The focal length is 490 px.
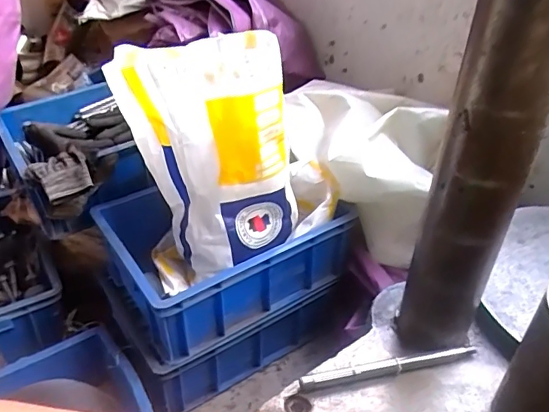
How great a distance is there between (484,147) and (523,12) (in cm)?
8.6

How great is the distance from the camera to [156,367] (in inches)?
30.86

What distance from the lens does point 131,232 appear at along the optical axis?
36.76 inches

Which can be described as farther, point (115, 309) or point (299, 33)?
point (299, 33)

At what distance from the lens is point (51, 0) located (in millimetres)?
1838

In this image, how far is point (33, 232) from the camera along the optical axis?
1.067 m

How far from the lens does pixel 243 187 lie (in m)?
0.772

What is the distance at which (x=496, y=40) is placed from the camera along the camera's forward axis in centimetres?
29.9

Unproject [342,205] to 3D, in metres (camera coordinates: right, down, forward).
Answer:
(0.122, -0.001, 0.887)

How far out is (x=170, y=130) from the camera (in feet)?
2.473

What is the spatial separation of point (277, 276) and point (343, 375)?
427 mm

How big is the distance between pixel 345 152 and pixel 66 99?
1.972 feet

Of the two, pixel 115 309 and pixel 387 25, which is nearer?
pixel 115 309

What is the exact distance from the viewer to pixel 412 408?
410mm

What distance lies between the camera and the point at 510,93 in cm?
30.7

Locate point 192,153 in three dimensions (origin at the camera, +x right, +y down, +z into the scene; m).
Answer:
(-0.128, -0.081, 0.765)

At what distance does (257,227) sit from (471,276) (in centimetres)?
47.6

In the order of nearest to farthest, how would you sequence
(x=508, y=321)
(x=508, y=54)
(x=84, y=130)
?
1. (x=508, y=54)
2. (x=508, y=321)
3. (x=84, y=130)

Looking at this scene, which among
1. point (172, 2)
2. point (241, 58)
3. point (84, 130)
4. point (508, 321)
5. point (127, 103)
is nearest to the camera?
point (508, 321)

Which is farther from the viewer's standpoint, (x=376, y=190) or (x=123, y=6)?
(x=123, y=6)

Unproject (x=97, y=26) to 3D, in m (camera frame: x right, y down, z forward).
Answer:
(-0.465, -0.471, 1.297)

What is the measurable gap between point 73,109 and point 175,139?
39.6cm

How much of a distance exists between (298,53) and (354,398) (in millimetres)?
916
